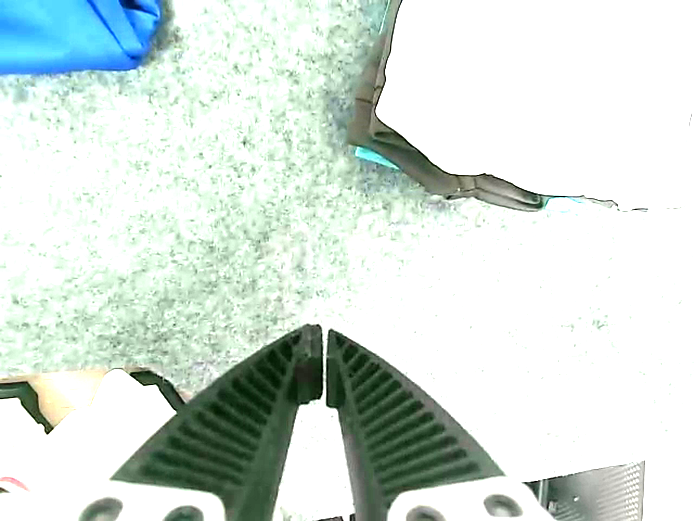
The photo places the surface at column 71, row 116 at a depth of 204 mm.
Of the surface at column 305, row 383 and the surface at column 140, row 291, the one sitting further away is the surface at column 140, row 291.
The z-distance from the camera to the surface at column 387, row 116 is 190 mm.
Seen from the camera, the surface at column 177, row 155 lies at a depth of 218 mm.
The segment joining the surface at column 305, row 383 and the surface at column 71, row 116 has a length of 162 mm.
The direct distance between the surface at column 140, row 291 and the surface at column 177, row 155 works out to 63 mm.
